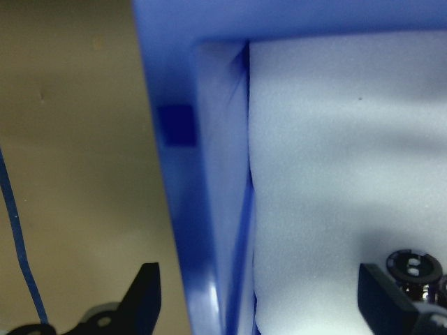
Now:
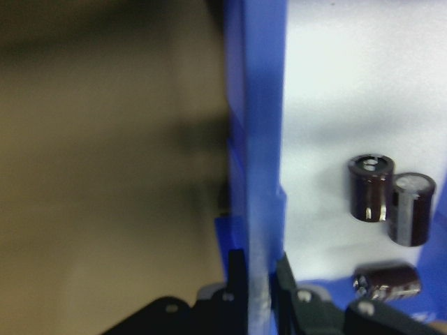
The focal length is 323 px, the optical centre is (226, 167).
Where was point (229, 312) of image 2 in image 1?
moved
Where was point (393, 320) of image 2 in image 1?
on the gripper
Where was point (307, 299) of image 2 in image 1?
on the gripper
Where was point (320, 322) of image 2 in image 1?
on the gripper
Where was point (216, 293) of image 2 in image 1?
on the gripper
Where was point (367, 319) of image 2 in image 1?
on the gripper
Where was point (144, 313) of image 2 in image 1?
on the gripper
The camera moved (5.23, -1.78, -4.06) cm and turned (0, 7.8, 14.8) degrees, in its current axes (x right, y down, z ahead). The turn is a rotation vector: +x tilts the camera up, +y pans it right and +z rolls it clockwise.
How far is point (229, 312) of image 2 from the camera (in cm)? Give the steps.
Same point in image 1: it moved, so can't triangulate
Estimated depth ≈ 10.7 cm
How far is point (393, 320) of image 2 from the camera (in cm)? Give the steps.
Same point in image 1: it moves with the camera, so can't triangulate
Estimated depth ≈ 9.9 cm
